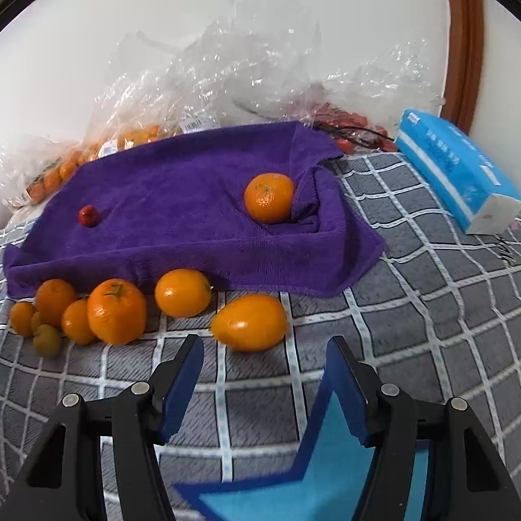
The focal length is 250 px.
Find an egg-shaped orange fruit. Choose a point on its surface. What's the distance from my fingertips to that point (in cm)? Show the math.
Where the fingertips would meet: pixel (267, 345), depth ≈ 12.9 cm
Egg-shaped orange fruit: pixel (249, 321), depth ≈ 12.9 cm
Ahead = object depth − fingertip depth = 12.9 − 12.9 = 0.0 cm
Right of the fingertips ≈ -1.0 cm
Down from the fingertips ≈ -1.3 cm
Distance = √(ahead² + right² + down²) = √(0.0² + (-1.0)² + (-1.3)²) = 1.6 cm
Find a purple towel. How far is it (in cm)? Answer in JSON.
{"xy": [178, 195], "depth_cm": 24.1}
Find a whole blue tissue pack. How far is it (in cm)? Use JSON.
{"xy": [459, 171], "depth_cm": 16.5}
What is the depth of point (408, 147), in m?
0.230
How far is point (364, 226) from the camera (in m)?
0.181
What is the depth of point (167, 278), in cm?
14.8
